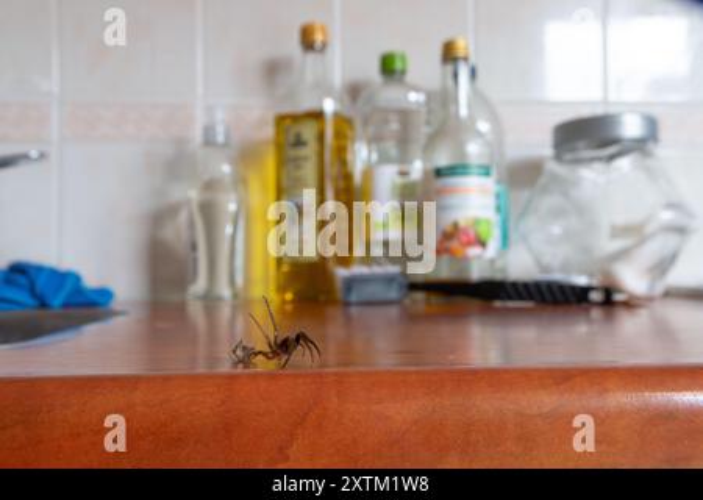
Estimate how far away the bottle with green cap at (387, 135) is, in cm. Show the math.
Edges: (391, 50), (391, 201)
True size across the view ≈ 18.8 cm
Size in the image = 201 - 50 = 151 px
Focal length ≈ 650 px
Depth = focal length · true size / size in the image = 650 · 18.8 / 151 = 80.9 cm
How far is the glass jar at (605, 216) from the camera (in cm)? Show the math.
Edges: (631, 112), (631, 297)
True size across the view ≈ 22.5 cm
Size in the image = 297 - 112 = 185 px
Depth = focal length · true size / size in the image = 650 · 22.5 / 185 = 79.1 cm
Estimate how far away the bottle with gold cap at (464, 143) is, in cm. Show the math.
Edges: (458, 37), (469, 279)
True size across the view ≈ 27.3 cm
Size in the image = √((469 - 458)² + (279 - 37)²) = 242 px
Depth = focal length · true size / size in the image = 650 · 27.3 / 242 = 73.3 cm
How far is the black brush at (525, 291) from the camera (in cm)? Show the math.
Edges: (408, 289), (615, 294)
True size across the view ≈ 19.9 cm
Size in the image = √((615 - 408)² + (294 - 289)²) = 207 px
Depth = focal length · true size / size in the image = 650 · 19.9 / 207 = 62.5 cm
